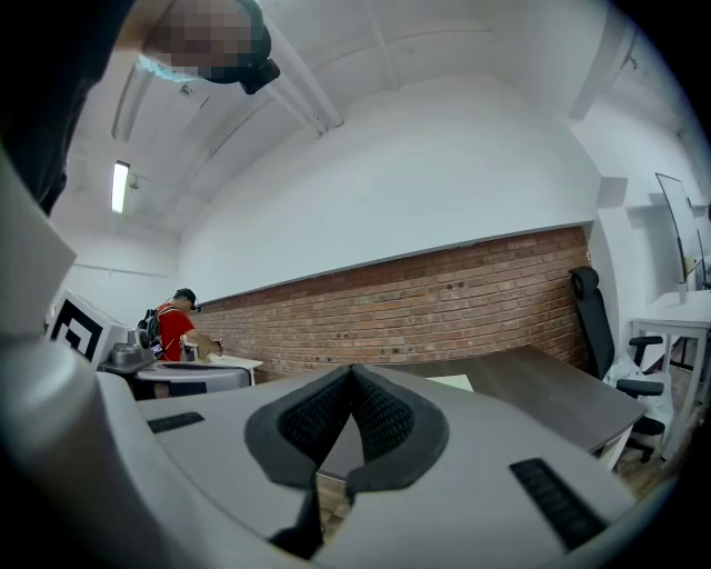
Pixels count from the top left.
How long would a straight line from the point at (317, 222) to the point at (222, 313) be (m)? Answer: 1.823 m.
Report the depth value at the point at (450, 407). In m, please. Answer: 0.050 m.
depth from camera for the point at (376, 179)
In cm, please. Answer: 105.6 cm.
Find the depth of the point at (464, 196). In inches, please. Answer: 32.4 in.
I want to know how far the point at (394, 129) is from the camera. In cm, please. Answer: 104.3 cm.
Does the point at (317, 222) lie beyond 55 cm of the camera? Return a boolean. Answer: True
